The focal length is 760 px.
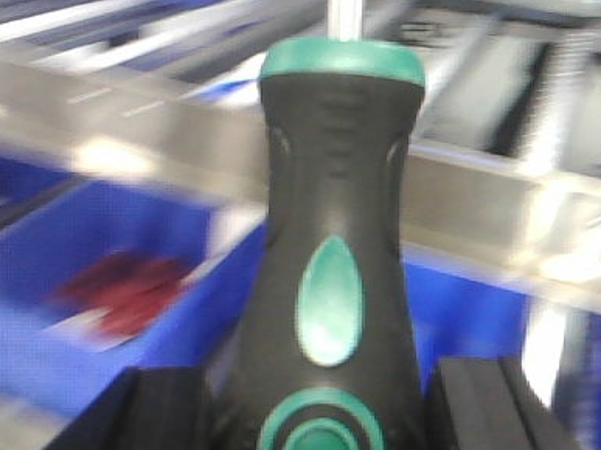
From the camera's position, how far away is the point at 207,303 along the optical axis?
3.837 feet

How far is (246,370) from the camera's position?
105 millimetres

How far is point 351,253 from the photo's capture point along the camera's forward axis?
0.11 metres

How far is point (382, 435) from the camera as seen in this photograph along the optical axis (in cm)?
10.1

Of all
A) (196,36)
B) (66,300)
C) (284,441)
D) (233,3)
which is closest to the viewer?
(284,441)

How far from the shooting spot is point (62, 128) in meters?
0.75

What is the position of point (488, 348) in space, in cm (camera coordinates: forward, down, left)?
(115.1, 18.6, -28.3)

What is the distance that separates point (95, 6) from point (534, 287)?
2.440 ft

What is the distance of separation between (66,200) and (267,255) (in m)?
1.26

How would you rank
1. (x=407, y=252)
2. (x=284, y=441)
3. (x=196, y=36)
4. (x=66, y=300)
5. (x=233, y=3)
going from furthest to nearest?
(x=66, y=300) > (x=233, y=3) > (x=196, y=36) > (x=407, y=252) > (x=284, y=441)

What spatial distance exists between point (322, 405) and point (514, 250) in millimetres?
561

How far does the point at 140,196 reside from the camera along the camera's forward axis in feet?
4.64

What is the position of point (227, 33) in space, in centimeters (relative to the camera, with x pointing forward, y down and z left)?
(97.2, -24.3, 9.2)

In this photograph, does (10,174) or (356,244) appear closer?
(356,244)

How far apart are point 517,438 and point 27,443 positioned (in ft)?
3.69

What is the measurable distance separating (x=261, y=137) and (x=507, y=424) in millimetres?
584

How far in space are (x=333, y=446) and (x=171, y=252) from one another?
1.39 m

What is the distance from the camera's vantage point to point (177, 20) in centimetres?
101.0

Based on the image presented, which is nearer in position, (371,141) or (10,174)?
(371,141)

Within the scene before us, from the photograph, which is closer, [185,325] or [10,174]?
[185,325]

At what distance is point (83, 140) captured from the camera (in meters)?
0.75

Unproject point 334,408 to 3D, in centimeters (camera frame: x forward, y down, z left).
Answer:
(9.9, 2.4, -0.4)

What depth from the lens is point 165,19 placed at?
1015 mm
